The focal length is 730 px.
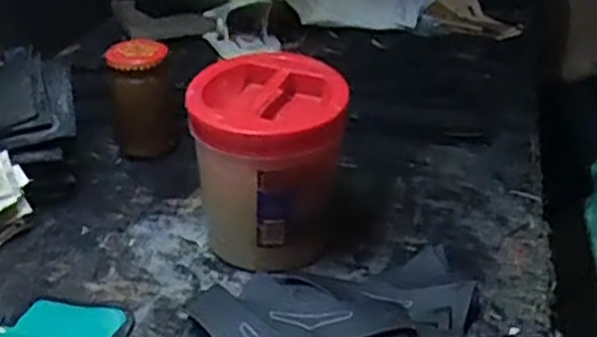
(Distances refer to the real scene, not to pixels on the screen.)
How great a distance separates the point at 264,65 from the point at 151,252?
7.12 inches

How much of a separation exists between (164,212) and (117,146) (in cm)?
12.9

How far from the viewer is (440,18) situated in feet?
3.36

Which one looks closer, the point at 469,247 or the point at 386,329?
the point at 386,329

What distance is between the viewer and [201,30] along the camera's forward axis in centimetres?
96.1

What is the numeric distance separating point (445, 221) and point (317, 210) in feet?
0.39

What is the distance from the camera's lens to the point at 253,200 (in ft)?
1.78

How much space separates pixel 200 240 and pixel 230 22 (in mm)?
431

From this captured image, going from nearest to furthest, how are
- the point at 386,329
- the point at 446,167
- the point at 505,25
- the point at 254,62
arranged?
1. the point at 386,329
2. the point at 254,62
3. the point at 446,167
4. the point at 505,25

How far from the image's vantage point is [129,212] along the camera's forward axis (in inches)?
25.56

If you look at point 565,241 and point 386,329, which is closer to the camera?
point 386,329

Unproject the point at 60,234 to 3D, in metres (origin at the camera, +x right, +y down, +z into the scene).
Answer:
(-0.205, 0.057, 0.620)

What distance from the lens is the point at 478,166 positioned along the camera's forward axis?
2.324 ft

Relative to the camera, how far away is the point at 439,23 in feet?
3.34

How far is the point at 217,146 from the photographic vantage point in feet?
1.70

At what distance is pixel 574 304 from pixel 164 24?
67.5 centimetres

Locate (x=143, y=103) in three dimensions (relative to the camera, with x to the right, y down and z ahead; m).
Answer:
(-0.149, -0.062, 0.692)

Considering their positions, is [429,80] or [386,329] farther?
[429,80]

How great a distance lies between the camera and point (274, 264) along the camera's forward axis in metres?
0.58

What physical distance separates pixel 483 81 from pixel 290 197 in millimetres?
391

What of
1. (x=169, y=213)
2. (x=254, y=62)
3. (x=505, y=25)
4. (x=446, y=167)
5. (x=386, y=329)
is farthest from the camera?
(x=505, y=25)

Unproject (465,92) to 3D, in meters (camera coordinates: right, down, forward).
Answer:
(0.189, -0.087, 0.832)

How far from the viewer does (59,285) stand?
1.849 feet
